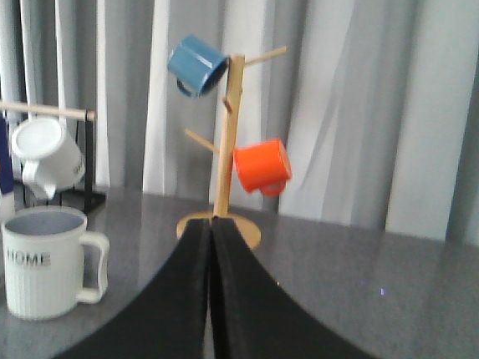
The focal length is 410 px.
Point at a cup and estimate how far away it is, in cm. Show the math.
Position in the image: (45, 238)
Edge pixels: (53, 206), (60, 314)
Size in the image = √((60 - 53)² + (314 - 206)²) = 108 px
Actual size ≈ 11.7 cm
Depth = focal length × actual size / size in the image = 410 × 11.7 / 108 = 44.4 cm
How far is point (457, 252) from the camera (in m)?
0.662
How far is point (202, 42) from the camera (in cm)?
60.5
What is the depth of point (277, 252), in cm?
61.3
